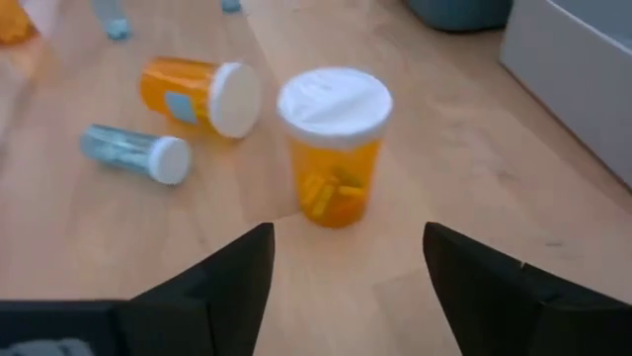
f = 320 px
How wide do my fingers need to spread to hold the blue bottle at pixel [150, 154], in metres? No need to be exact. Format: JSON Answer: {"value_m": 0.02}
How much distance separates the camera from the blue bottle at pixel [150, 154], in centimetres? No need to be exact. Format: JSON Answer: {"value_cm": 17}
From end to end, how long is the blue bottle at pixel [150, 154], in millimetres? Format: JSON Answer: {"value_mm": 67}
